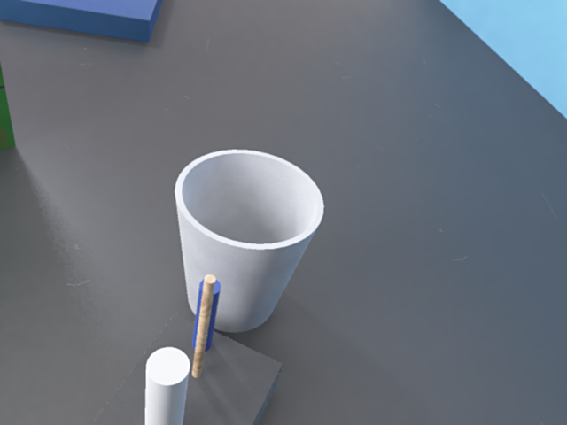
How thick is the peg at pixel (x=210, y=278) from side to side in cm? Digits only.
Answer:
0.4
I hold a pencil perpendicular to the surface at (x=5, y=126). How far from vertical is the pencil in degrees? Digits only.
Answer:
90
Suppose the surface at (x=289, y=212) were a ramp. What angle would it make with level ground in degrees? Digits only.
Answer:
82
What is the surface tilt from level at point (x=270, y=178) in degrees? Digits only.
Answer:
82
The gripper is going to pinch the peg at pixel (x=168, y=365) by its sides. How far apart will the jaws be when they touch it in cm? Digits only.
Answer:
1.6
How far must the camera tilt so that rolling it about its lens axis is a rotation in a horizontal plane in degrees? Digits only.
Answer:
49
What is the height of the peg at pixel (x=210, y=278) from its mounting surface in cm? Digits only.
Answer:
6.9
